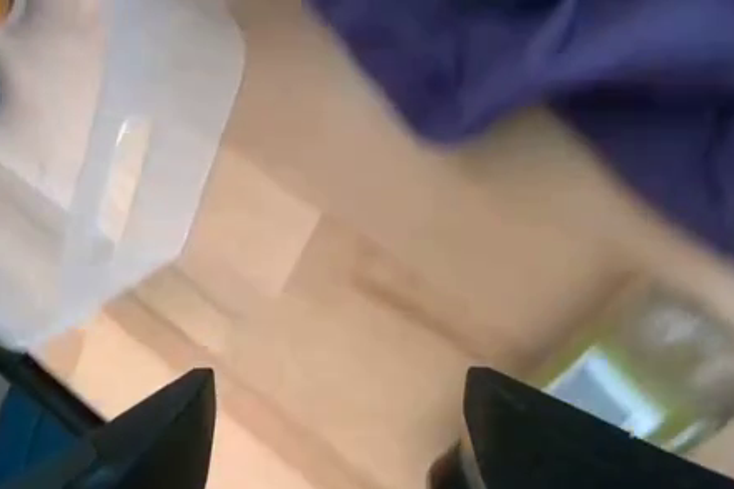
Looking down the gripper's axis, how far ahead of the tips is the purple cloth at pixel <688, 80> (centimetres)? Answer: 4.2 cm from the fingertips.
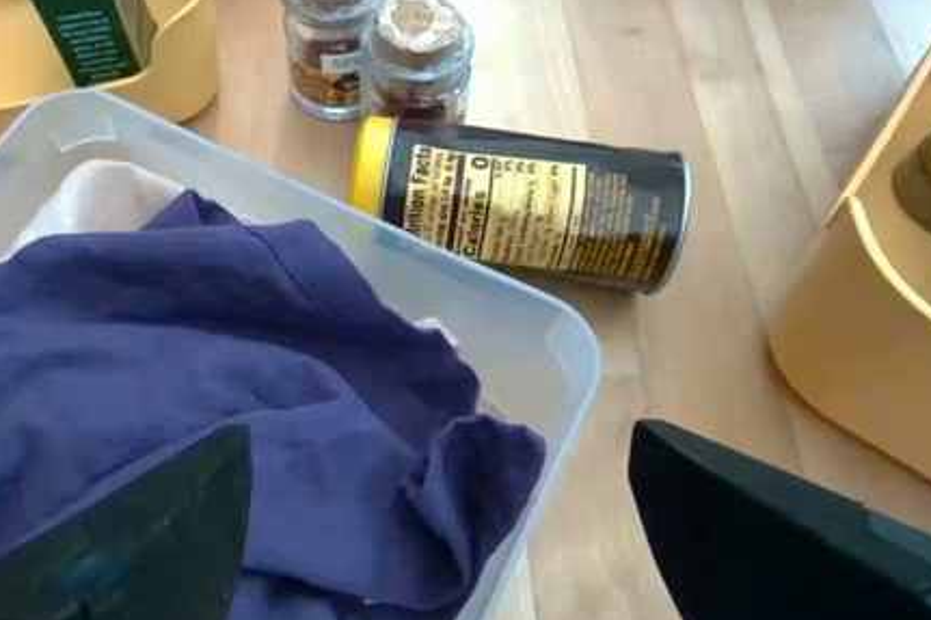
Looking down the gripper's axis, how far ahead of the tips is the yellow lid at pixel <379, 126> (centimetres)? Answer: 14.9 cm from the fingertips.
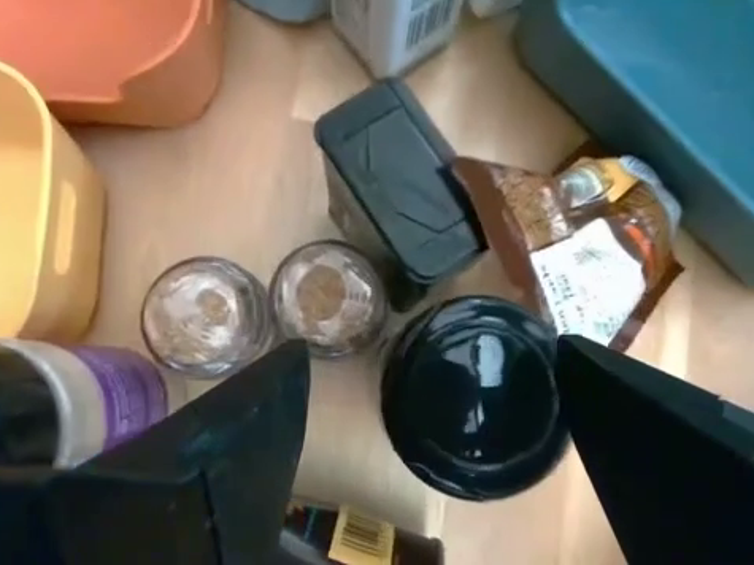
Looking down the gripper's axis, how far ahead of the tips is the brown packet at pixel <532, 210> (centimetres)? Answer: 5.6 cm from the fingertips.
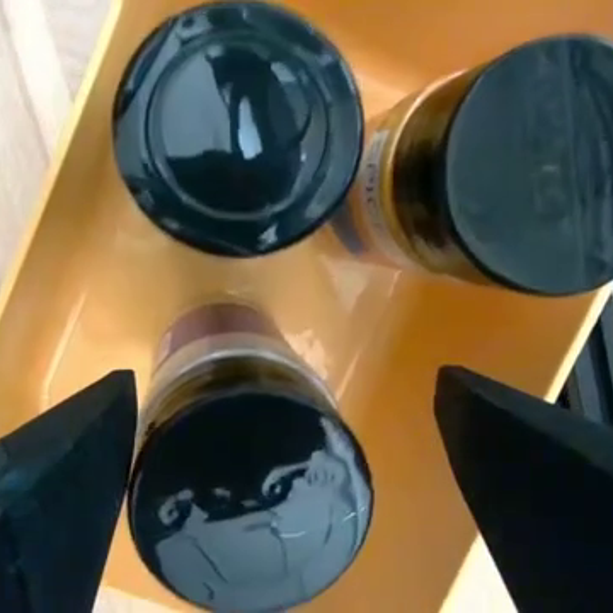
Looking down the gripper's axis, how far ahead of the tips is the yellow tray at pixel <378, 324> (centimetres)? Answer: 10.1 cm from the fingertips.
